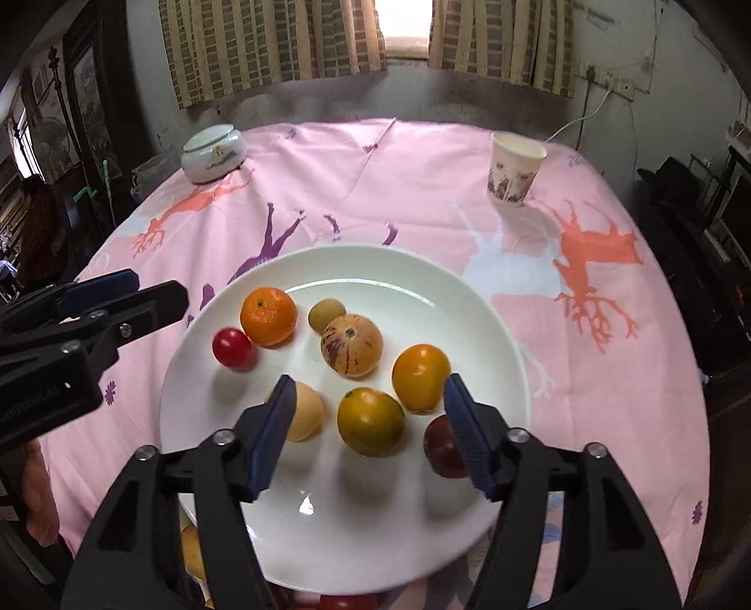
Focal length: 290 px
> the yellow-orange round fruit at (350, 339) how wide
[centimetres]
I'd estimate 4.1 cm.
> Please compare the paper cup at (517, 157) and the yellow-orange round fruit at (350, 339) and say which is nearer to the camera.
The closer one is the yellow-orange round fruit.
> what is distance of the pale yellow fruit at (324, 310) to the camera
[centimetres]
It's 20.8 cm away.
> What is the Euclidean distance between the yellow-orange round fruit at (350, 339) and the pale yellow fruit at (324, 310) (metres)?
My estimate is 0.040 m.
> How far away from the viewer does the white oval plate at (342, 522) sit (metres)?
That's 0.140 m.
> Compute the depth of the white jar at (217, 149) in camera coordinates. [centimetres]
40.6 cm, roughly.
